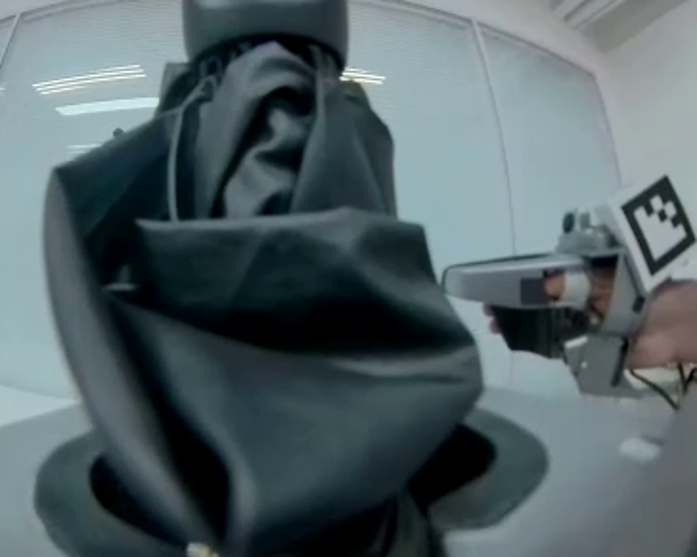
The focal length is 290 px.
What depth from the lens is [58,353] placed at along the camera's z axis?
2.317 ft

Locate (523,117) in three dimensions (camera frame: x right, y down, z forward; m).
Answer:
(0.927, -0.770, 1.280)

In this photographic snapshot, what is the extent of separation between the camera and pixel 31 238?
0.640 m

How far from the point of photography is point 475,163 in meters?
1.195

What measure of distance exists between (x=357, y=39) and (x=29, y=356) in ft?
6.121

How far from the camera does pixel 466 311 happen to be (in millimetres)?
1189

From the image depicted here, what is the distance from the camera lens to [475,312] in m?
1.201

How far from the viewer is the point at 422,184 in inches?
44.30

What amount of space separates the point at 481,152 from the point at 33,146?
1865mm

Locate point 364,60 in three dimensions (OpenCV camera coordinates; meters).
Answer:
(0.109, -0.904, 1.025)

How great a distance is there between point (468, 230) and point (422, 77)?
694 millimetres

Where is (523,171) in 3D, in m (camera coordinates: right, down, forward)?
(0.854, -0.478, 1.274)

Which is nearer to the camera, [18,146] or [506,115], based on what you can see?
[18,146]

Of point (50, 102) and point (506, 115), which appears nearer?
point (50, 102)

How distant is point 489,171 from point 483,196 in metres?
0.123

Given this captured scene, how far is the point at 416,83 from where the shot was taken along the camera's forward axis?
3.607ft

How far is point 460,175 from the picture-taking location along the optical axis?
117.5 cm

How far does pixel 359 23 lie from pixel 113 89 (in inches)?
42.52

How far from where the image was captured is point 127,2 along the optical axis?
653 mm

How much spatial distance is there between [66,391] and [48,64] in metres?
1.345

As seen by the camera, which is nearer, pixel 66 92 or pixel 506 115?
pixel 66 92
